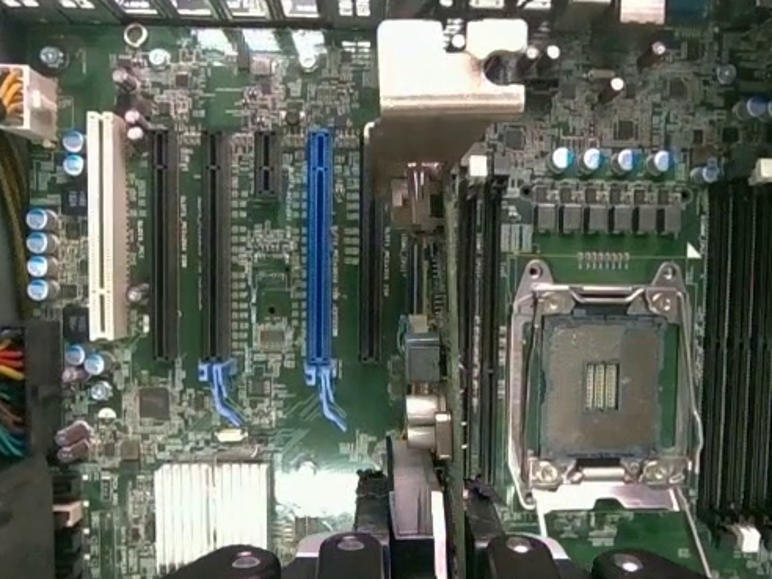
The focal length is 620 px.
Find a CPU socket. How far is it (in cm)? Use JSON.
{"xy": [603, 411], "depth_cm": 25.5}
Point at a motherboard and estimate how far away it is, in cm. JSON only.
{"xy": [236, 393], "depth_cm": 25.0}
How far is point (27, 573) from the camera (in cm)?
20.9
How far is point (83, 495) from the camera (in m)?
0.249
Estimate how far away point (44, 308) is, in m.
0.244
